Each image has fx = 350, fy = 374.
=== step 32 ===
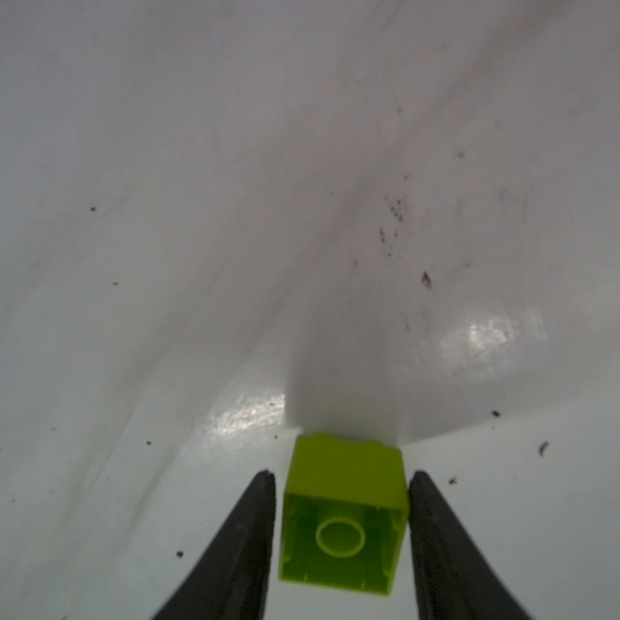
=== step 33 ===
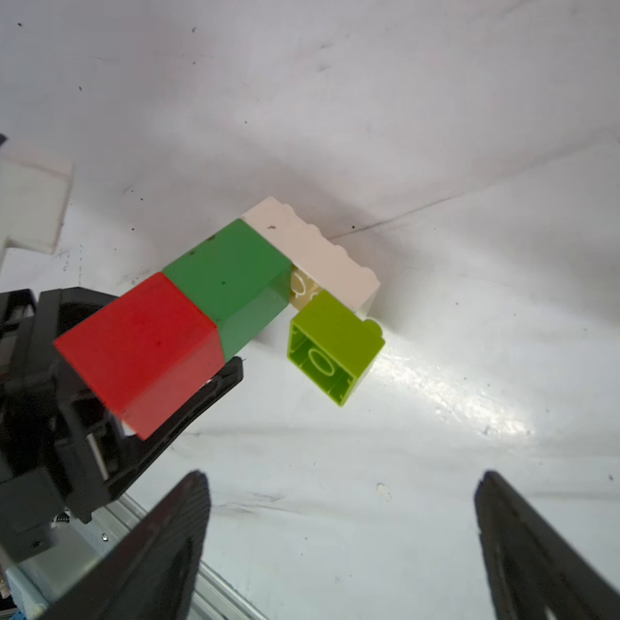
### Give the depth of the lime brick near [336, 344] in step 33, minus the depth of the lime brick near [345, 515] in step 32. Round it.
4 cm.

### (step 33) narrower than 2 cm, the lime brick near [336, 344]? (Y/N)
N.

